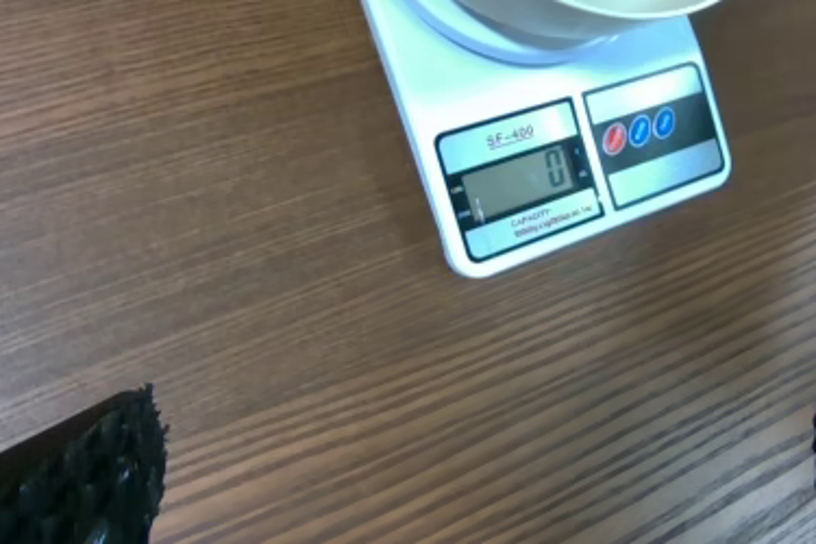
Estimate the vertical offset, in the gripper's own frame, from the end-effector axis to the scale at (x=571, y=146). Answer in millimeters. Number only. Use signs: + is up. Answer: -50
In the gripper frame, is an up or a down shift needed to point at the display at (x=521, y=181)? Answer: down
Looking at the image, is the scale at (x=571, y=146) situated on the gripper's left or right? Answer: right
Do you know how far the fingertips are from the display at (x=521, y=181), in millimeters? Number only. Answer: 209
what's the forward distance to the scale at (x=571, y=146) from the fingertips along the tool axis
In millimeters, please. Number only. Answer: 217
